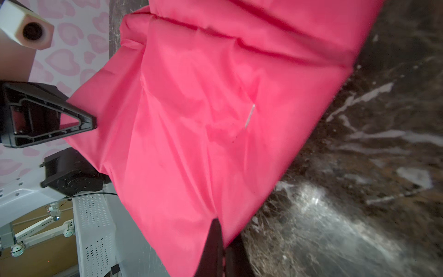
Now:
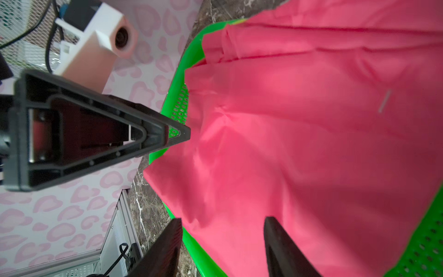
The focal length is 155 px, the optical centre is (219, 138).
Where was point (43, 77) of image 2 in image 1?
moved
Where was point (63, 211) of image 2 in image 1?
hidden
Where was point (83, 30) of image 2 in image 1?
moved
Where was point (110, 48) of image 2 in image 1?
moved
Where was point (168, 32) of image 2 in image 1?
out of view
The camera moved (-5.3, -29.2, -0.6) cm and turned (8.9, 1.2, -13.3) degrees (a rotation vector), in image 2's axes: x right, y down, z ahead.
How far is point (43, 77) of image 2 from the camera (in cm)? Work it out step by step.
In image 1: it moved, so can't triangulate
Estimated depth ≈ 8.0 cm
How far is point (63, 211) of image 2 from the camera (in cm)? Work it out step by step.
In image 1: hidden, so can't triangulate
Estimated depth ≈ 52.0 cm
